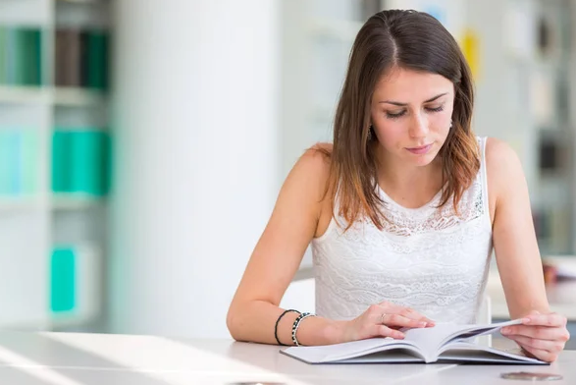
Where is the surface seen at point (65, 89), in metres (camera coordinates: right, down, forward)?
(-0.93, -0.43, 4.14)

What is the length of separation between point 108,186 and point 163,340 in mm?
2542

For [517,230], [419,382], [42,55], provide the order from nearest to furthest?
[419,382] → [517,230] → [42,55]

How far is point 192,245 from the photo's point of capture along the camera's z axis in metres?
4.06

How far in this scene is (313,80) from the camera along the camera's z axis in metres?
5.14

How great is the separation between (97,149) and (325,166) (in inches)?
89.4

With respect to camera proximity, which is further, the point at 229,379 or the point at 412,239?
the point at 412,239

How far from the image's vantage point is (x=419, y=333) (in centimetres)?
161

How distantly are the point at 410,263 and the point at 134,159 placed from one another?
2250mm

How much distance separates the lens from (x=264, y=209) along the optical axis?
4.23m

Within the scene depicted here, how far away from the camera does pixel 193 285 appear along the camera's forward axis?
405cm

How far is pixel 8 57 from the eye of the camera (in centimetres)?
382

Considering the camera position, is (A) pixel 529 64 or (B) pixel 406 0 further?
(A) pixel 529 64

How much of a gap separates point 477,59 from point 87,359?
550 centimetres

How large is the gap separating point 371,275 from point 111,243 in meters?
2.37

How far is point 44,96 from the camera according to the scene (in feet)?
12.7

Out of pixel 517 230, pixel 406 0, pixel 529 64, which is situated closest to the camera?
pixel 517 230

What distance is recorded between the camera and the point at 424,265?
2068mm

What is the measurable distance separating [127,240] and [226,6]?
41.6 inches

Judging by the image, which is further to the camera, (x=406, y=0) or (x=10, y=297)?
(x=406, y=0)

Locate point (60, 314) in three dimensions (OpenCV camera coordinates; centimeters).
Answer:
(-94, 50, 408)

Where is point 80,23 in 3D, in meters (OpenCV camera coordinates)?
(-0.90, -0.73, 4.28)

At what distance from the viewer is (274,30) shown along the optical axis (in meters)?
4.22
